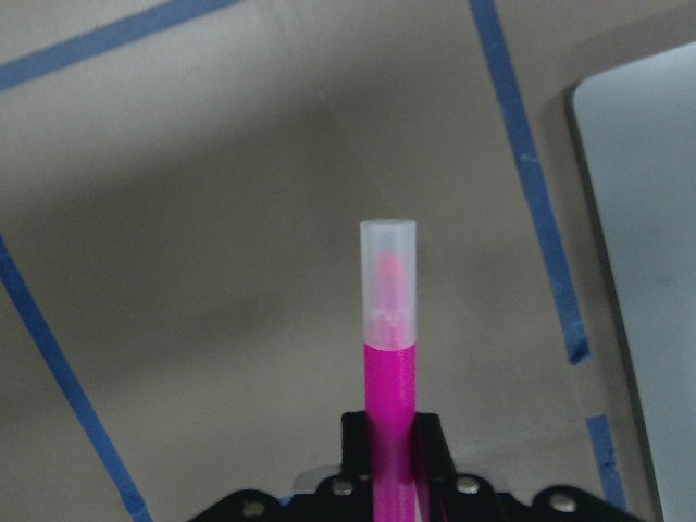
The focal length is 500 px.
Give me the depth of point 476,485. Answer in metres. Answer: 0.112 metres.
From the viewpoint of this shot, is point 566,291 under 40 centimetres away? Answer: Yes.
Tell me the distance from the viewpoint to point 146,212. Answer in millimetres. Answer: 226 millimetres.
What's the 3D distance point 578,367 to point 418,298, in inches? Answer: 3.3 inches.
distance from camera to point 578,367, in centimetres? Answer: 24.1 centimetres.
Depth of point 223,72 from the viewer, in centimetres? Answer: 21.1 centimetres.
